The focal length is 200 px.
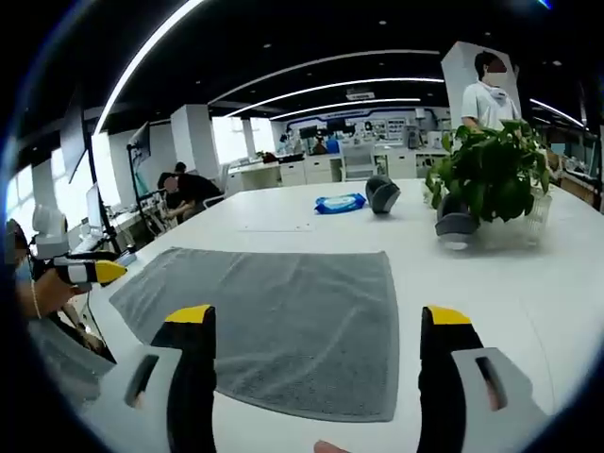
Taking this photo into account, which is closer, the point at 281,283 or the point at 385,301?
the point at 385,301

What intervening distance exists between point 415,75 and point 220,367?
19.048ft

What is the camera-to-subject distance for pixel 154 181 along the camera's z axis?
3.630 metres

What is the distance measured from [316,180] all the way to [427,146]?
2.036 metres

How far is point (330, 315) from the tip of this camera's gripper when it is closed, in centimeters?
17.7

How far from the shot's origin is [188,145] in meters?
3.735

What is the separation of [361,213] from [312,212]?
0.178m

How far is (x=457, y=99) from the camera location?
7.194 feet

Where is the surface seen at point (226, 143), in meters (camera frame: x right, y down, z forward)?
(-2.496, -2.239, 5.112)

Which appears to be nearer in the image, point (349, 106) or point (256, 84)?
point (256, 84)

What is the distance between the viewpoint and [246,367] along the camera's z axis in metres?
0.202

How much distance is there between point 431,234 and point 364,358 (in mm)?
364

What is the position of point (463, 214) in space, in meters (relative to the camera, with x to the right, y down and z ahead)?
(0.310, -0.013, 0.323)

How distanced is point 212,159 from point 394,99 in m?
5.719

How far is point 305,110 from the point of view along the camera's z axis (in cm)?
606.0

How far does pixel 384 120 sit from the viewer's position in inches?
220.53

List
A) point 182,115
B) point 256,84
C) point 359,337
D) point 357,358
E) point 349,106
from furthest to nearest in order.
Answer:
point 349,106 → point 256,84 → point 182,115 → point 359,337 → point 357,358

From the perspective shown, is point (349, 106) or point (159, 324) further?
point (349, 106)

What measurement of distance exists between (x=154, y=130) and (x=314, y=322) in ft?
18.788

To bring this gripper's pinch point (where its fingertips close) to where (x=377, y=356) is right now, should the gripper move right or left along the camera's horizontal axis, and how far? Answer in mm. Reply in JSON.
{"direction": "right", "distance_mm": 70}

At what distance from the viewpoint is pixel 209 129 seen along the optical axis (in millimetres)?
4226

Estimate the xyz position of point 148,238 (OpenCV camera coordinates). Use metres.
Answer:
(-1.793, 0.190, 1.643)

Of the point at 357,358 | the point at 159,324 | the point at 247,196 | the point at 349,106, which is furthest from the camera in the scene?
the point at 349,106

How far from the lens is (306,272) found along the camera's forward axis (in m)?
0.396

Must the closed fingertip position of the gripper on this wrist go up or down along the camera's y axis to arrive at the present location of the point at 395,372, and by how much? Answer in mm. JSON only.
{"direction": "down", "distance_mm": 123}

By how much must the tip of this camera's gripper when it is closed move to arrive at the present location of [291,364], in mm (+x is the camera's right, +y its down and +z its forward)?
(-38, 128, 78)

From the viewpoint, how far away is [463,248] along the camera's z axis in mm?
355
